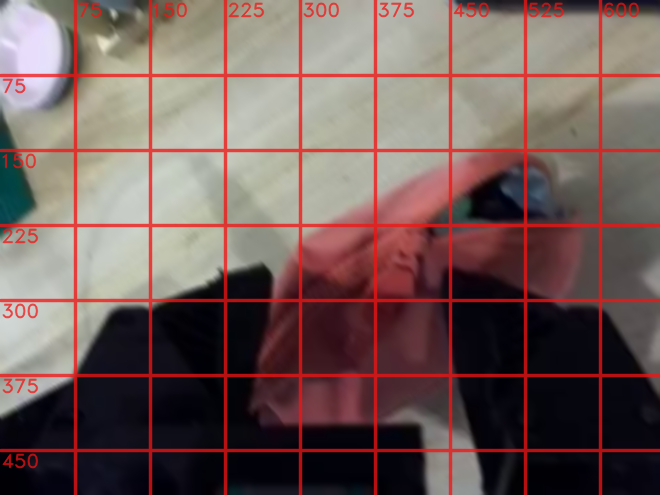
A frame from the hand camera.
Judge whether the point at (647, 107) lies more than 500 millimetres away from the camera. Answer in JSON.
{"result": false}
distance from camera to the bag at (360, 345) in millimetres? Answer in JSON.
{"result_mm": 228}
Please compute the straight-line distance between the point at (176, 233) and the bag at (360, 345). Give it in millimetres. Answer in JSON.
{"result_mm": 183}
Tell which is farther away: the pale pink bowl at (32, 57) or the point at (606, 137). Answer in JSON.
{"result": "pale pink bowl at (32, 57)"}
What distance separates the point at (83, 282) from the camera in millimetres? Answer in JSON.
{"result_mm": 400}
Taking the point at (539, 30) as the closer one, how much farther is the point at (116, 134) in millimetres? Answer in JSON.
{"result_mm": 135}
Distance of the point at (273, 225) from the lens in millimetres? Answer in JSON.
{"result_mm": 317}
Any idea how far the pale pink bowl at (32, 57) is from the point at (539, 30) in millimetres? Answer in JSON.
{"result_mm": 373}
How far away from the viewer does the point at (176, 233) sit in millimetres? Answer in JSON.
{"result_mm": 354}
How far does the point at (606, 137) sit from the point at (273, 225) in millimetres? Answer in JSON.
{"result_mm": 190}
